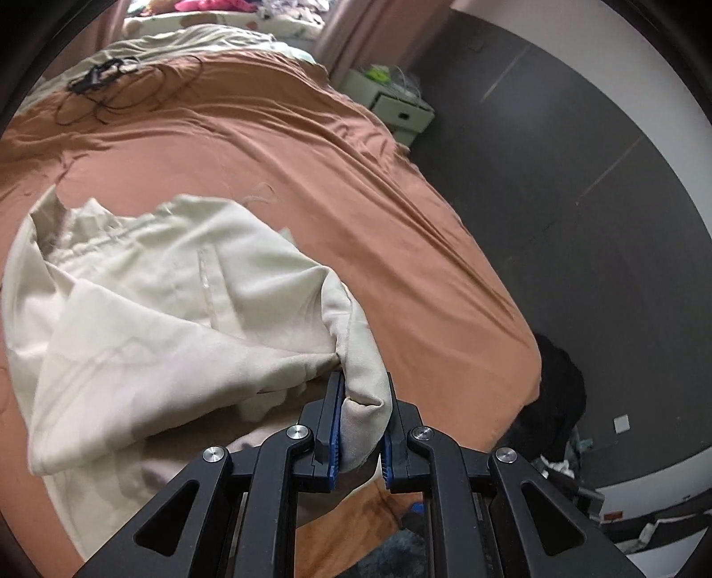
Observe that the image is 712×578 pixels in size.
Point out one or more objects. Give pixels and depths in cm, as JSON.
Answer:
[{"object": "bed", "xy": [400, 223], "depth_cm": 44.4}, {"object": "beige garment", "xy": [170, 288], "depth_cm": 17.6}, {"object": "rust-brown bedsheet", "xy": [311, 169], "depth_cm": 41.9}, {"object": "nightstand", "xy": [396, 106], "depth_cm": 110.2}]

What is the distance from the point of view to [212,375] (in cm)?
12.3

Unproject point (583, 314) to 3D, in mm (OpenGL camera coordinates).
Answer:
(1016, -22, -919)

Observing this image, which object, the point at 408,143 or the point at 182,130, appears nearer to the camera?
the point at 182,130

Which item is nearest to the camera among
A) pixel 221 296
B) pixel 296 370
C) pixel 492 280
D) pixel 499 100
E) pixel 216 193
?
pixel 296 370

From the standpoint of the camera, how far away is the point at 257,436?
13.1 cm

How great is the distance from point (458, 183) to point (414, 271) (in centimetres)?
120.4

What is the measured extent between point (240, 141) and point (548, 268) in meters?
1.266

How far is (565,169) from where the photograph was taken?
823 millimetres

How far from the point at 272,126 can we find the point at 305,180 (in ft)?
0.651

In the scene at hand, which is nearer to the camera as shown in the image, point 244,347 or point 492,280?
point 244,347

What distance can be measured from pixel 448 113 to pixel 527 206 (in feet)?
2.314

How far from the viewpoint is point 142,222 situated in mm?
223

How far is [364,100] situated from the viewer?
3.568 ft

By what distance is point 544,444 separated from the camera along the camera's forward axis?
83.7 cm

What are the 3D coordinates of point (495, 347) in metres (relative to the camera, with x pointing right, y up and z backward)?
(0.225, -0.061, -0.399)

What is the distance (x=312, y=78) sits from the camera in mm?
640

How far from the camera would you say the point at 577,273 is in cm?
90.9
